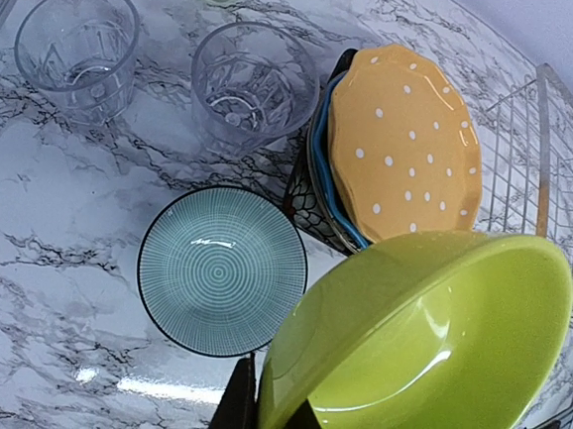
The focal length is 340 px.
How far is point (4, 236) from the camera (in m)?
0.22
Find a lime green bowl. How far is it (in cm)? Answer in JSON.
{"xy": [424, 340], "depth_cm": 11.8}
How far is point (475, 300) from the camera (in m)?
0.11
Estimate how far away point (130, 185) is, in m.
0.25
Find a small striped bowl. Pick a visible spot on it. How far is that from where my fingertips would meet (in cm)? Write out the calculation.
Where the fingertips would meet: pixel (265, 372), depth ≈ 9.3 cm
Small striped bowl: pixel (223, 269), depth ≈ 25.4 cm
Forward = object depth - fingertip depth = 25.4 - 9.3 = 16.1 cm
Right of the fingertips ≈ -3.1 cm
Down from the fingertips ≈ 0.2 cm
Total distance = sqrt(forward^2 + right^2 + down^2) = sqrt(16.1^2 + (-3.1)^2 + 0.2^2) = 16.4 cm
